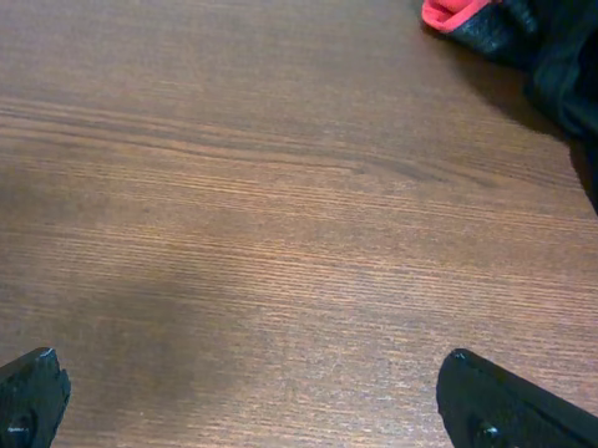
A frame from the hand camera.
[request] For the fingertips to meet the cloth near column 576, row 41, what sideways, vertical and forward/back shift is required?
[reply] 224 mm right, 70 mm up, 234 mm forward
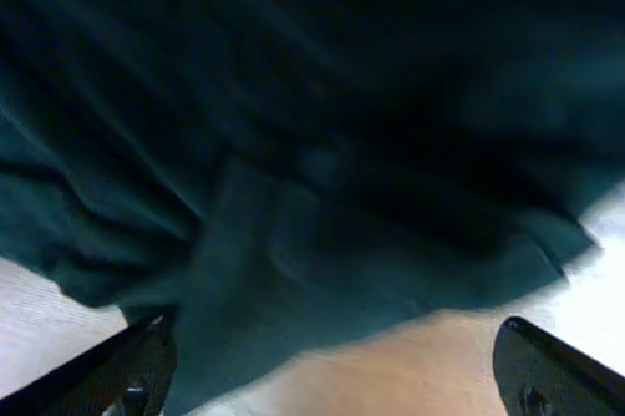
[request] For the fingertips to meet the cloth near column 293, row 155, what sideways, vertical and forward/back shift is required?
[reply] 14 mm left, 24 mm up, 61 mm forward
